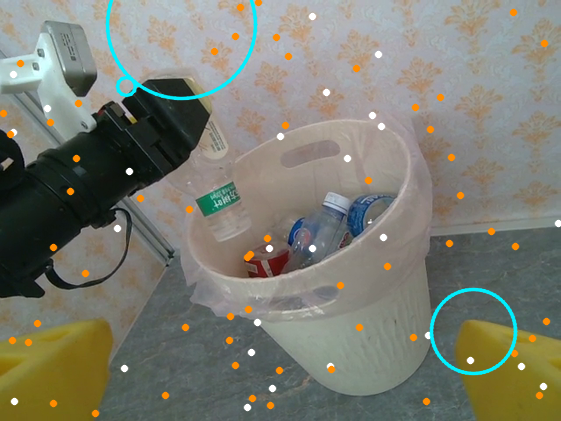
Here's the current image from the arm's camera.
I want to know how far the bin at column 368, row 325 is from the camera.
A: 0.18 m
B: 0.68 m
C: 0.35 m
C

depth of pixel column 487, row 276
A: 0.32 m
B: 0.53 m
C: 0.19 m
B

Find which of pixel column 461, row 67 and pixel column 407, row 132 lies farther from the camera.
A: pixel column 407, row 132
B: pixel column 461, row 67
B

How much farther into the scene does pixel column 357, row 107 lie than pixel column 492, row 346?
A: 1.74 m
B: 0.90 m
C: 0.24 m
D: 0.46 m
D

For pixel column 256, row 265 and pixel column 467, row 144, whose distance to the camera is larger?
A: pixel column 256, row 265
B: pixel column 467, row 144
B

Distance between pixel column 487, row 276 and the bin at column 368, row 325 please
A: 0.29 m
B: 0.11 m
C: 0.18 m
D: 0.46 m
A

